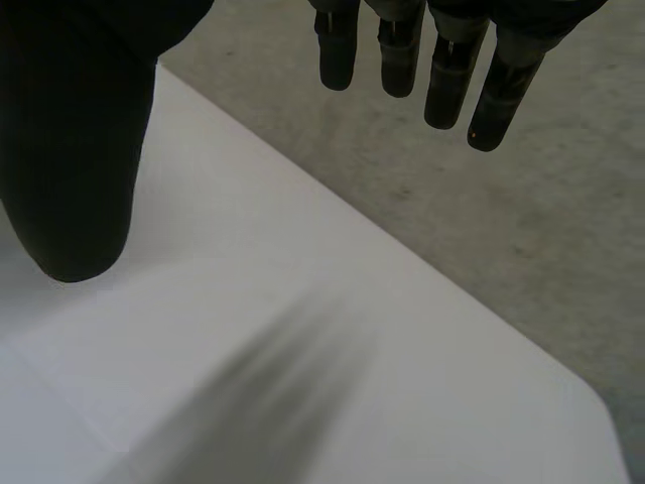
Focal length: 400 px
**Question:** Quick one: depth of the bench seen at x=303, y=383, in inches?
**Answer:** 13.5 inches

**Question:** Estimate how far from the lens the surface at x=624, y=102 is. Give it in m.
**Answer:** 0.508 metres

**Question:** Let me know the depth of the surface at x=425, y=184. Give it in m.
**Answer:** 0.650 metres

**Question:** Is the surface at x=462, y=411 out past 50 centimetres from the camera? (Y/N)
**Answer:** N

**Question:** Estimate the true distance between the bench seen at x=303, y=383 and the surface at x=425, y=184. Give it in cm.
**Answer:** 41.9 centimetres

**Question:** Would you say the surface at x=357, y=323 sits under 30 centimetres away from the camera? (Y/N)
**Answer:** N

